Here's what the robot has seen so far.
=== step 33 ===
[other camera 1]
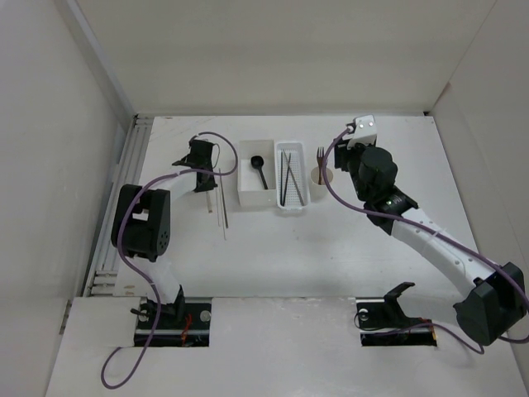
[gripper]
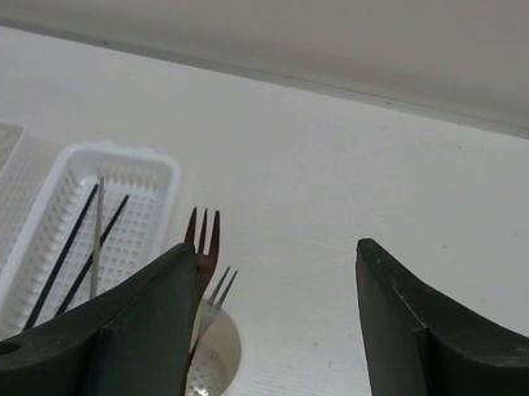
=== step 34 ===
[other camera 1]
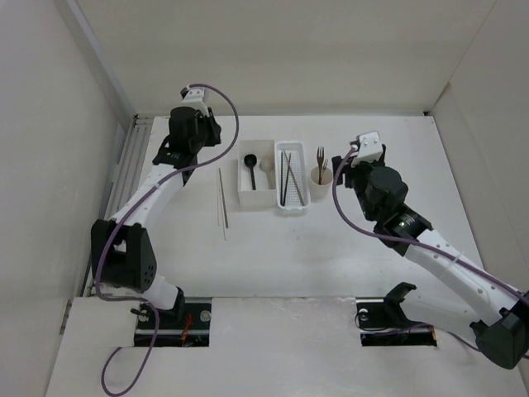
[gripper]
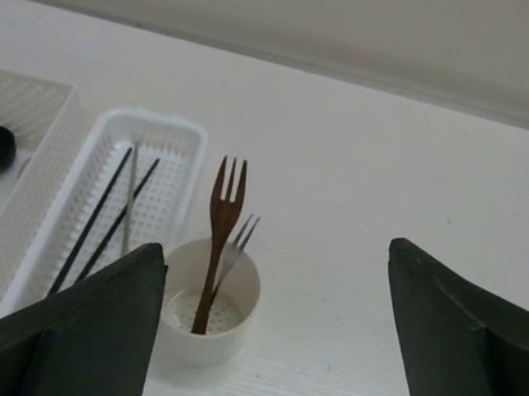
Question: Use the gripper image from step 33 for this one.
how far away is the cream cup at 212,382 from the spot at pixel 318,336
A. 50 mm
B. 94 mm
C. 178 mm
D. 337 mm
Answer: B.

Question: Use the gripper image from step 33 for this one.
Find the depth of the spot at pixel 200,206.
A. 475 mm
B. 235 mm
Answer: A.

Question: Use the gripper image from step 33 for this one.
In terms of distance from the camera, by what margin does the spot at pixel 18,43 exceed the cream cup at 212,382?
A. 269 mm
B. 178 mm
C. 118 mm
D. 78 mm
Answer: B.

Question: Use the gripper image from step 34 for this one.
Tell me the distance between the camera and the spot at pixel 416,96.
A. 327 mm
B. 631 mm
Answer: B.

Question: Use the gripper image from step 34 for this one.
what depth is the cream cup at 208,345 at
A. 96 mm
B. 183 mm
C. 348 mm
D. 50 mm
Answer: C.

